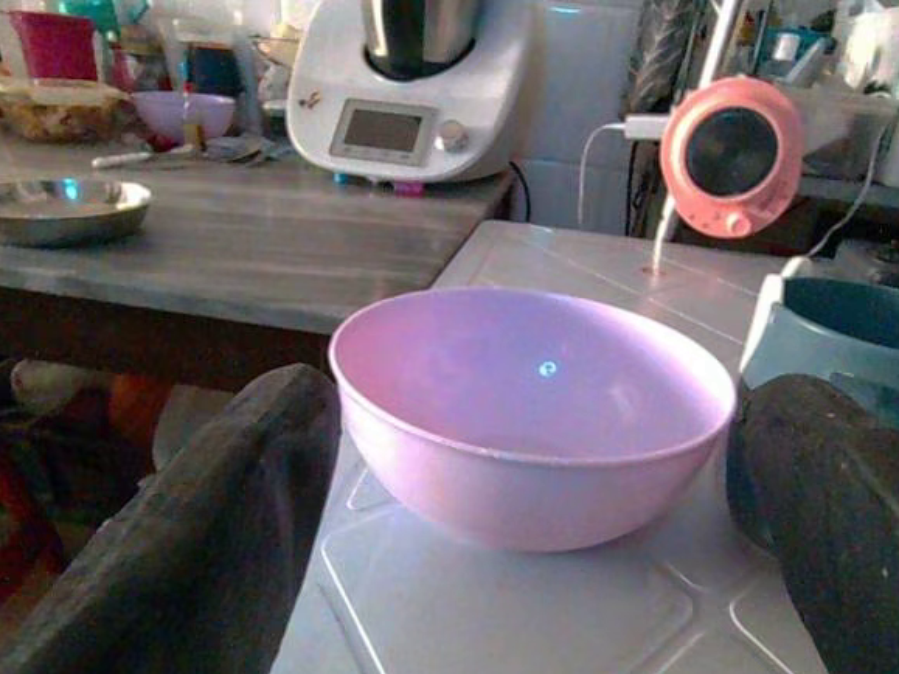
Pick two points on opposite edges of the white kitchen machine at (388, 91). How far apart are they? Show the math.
Actual size ≈ 30.4 cm
Endpoints: (291, 91), (519, 91)
Size in the image = 519 − 291 = 228 px
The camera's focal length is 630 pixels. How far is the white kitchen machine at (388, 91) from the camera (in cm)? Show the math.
Distance = focal length × actual size ÷ size in the image = 630 × 30.4 ÷ 228 = 84.0 cm
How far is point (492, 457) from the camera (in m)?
0.174
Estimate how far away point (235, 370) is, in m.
0.466
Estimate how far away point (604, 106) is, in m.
0.924
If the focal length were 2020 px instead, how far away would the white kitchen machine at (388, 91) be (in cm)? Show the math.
Distance = focal length × actual size ÷ size in the image = 2020 × 30.4 ÷ 228 = 269.3 cm
